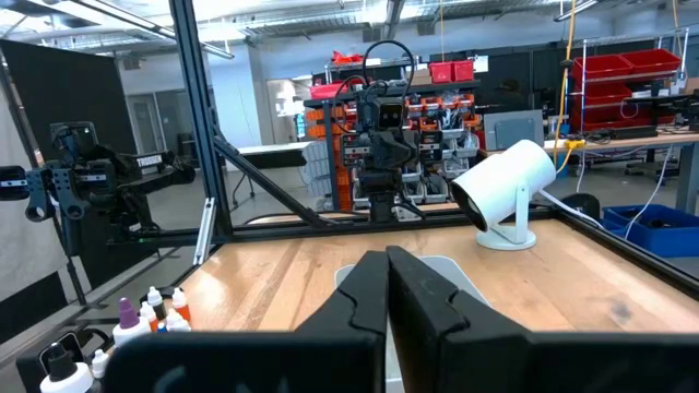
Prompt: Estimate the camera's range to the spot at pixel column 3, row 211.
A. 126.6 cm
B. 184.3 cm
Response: B. 184.3 cm

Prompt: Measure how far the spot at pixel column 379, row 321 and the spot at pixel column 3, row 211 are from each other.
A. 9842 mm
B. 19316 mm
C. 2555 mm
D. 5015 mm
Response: C. 2555 mm

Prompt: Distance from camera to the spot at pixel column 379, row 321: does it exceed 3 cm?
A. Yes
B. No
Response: A. Yes

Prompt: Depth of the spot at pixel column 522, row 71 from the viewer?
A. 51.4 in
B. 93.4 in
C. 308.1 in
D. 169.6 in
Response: D. 169.6 in

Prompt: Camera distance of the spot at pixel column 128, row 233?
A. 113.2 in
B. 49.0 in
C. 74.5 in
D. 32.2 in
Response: D. 32.2 in

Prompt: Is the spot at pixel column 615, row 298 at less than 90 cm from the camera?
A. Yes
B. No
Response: A. Yes

